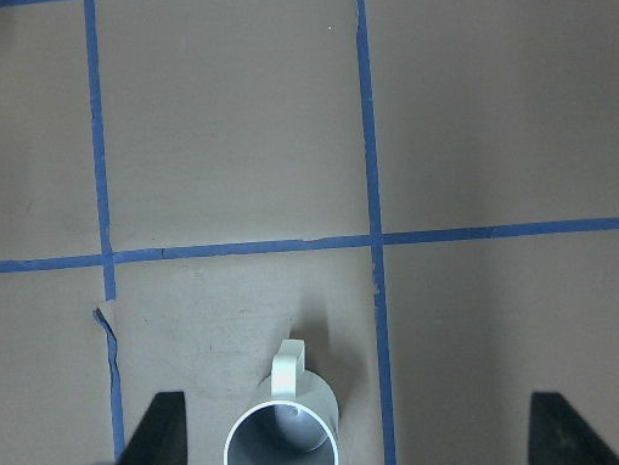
**From the wrist camera view, how far is the cup at (282, 459) from the fingertips, in cm?**
about 34.9 cm

